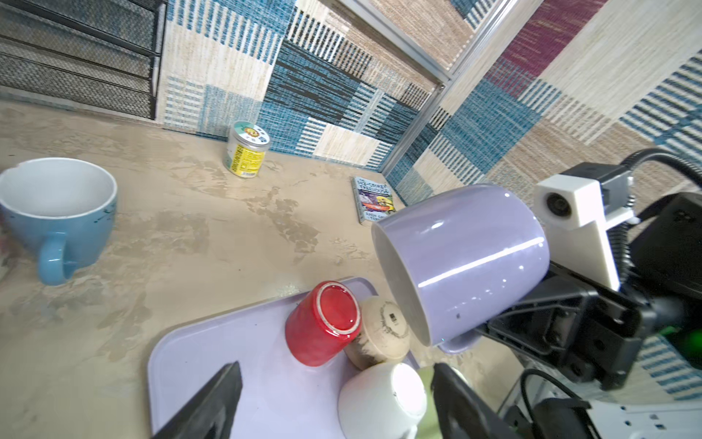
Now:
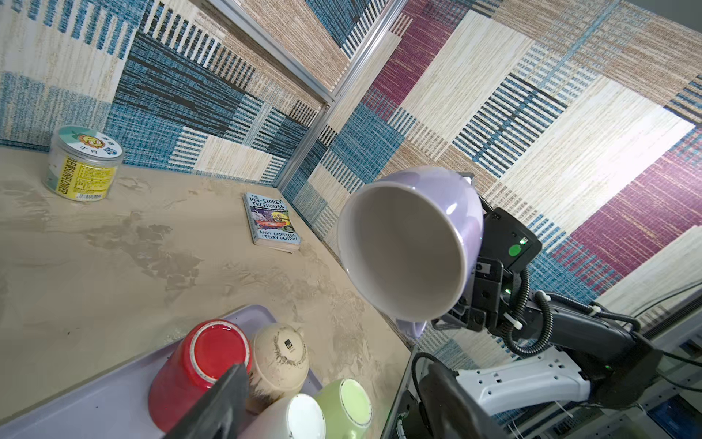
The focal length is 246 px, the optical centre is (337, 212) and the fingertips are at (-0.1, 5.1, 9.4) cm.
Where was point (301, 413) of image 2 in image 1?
[404, 379]
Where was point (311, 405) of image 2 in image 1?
[414, 376]
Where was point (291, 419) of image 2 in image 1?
[395, 382]
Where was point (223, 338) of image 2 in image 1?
[341, 298]
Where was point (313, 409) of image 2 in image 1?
[417, 380]
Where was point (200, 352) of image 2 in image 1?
[324, 303]
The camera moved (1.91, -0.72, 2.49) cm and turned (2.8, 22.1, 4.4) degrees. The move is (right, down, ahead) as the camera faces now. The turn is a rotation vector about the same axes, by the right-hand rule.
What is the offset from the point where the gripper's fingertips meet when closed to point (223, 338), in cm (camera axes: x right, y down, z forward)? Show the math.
Match in image 1: (341, 298)
Lens distortion: small, but non-square pixels can throw off triangulation
Depth by eye: about 30.2 cm
Right of the camera: about -13.9 cm
Down from the camera: about 14.6 cm
From the fingertips = (right, down, depth) - fingertips = (-13.9, 14.6, 30.2) - (-0.1, 5.1, 9.4) = (-13.8, 9.5, 20.8) cm
Between the fingers? no
